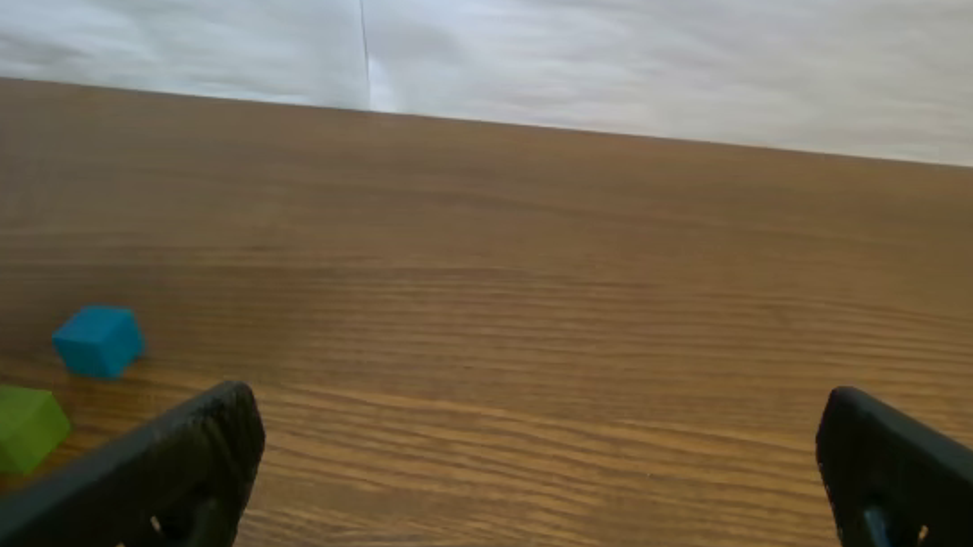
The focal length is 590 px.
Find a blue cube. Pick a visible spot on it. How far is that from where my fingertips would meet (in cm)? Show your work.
Where the fingertips would meet: pixel (537, 416), depth ≈ 9.9 cm
Blue cube: pixel (101, 340), depth ≈ 30.0 cm
Forward = object depth - fingertip depth = 30.0 - 9.9 = 20.1 cm
Right of the fingertips ≈ -22.4 cm
Down from the fingertips ≈ 2.3 cm
Distance = √(forward² + right² + down²) = √(20.1² + (-22.4)² + 2.3²) = 30.2 cm
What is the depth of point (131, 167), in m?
0.505
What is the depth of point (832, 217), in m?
0.510
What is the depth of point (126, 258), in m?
0.398
